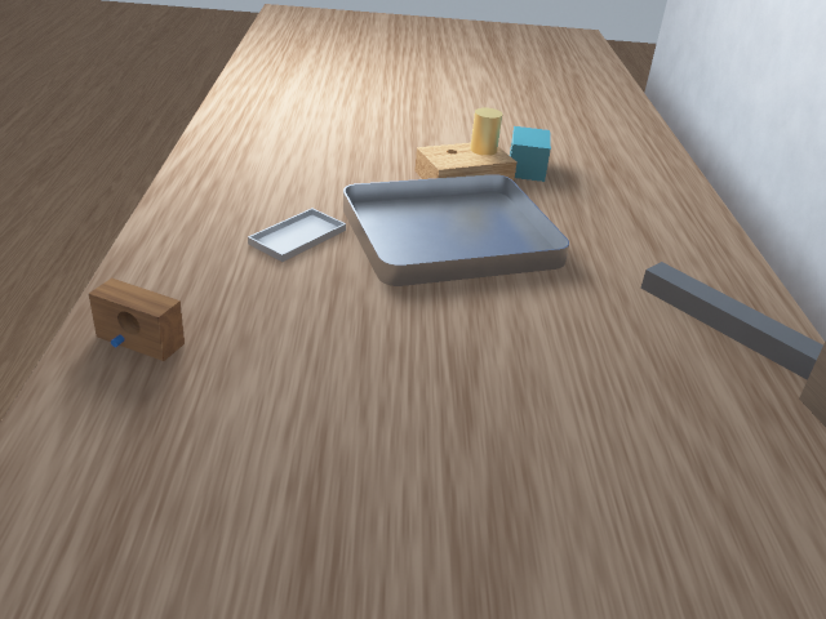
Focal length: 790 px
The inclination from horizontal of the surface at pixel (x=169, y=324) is 90 degrees.
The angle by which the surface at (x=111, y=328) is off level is 89 degrees.
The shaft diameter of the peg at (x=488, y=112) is 3.8 cm.
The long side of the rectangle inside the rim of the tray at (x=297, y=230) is 10.1 cm.
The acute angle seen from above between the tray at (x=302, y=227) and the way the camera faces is 35 degrees.
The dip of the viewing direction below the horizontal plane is 34 degrees.
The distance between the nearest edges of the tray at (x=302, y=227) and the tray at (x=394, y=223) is 0.9 cm.
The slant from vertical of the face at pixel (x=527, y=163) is 0 degrees.
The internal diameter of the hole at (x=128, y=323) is 2.5 cm.
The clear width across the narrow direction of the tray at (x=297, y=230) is 5.3 cm.
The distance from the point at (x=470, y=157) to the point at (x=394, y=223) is 17.4 cm.
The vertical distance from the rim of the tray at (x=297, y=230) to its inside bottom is 0.8 cm.
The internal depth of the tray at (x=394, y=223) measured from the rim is 2.5 cm.
